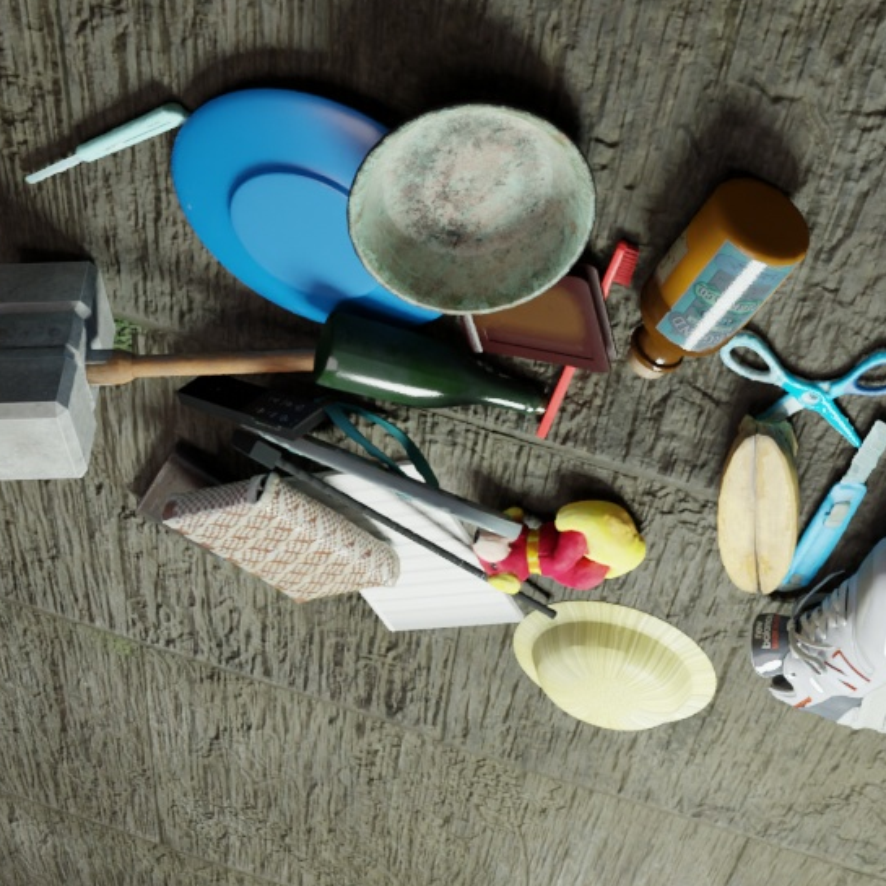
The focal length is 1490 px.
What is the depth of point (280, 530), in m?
1.251
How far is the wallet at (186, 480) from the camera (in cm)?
133.4
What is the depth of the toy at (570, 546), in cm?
120.6
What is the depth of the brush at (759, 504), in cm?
110.1
